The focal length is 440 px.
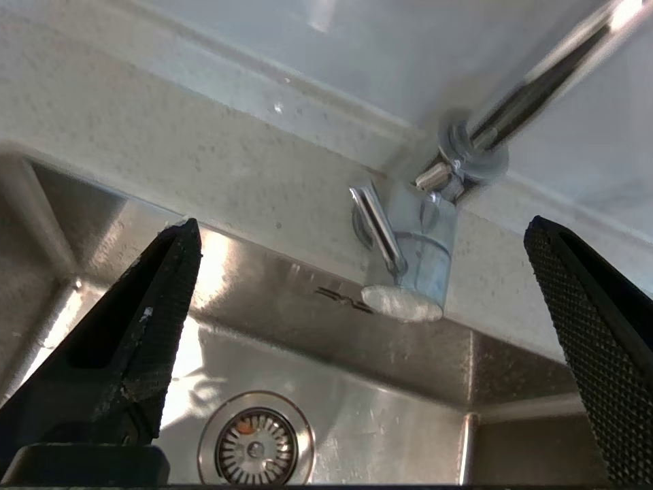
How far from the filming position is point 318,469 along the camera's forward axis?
0.484m

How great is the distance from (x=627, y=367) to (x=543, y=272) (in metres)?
0.038

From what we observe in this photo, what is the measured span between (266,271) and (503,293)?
0.186 metres

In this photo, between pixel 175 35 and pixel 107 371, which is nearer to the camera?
pixel 107 371

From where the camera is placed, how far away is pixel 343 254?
1.051 feet

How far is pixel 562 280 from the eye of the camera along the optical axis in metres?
0.103

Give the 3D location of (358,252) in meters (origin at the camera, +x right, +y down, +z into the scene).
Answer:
(0.024, 0.006, 0.325)

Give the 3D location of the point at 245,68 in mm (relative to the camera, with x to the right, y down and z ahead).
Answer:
(-56, -122, 308)

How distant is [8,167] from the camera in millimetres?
280

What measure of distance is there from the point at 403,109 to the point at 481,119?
0.297ft

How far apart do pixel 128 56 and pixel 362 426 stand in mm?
439

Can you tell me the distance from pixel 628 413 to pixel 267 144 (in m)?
0.280

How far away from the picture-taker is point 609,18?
0.563ft

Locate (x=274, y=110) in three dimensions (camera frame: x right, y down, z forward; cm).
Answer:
(-3.8, -9.7, 32.2)

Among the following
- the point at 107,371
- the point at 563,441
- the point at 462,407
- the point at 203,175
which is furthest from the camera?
the point at 462,407

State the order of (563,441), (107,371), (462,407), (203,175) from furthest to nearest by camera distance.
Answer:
(462,407)
(563,441)
(203,175)
(107,371)

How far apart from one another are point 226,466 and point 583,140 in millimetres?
441

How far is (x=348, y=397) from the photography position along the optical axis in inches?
20.48

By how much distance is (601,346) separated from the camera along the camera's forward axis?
0.087 meters

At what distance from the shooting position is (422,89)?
0.988 ft

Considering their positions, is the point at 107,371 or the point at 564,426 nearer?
the point at 107,371

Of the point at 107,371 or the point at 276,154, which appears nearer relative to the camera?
the point at 107,371

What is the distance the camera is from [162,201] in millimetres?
282
